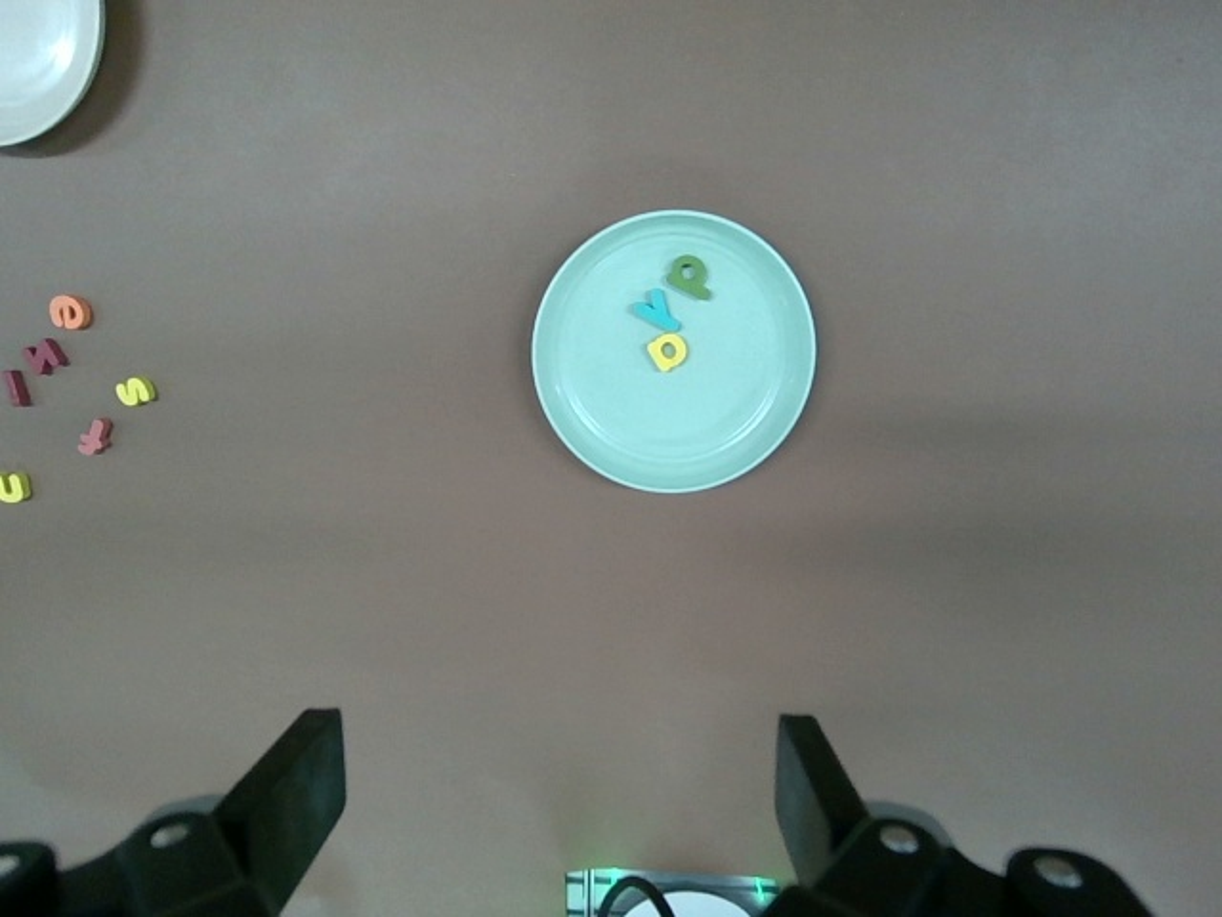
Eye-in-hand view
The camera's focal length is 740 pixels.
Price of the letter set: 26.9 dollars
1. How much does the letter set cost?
26.9 dollars
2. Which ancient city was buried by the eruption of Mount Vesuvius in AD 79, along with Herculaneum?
Pompeii
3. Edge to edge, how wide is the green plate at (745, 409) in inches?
It measures about 7.9 inches.
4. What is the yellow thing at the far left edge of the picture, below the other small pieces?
It is a small yellow toy letter that looks like a U.
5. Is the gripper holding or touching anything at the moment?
No, nothing
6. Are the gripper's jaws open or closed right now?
The gripper is open, with its two jaws spread wide apart.
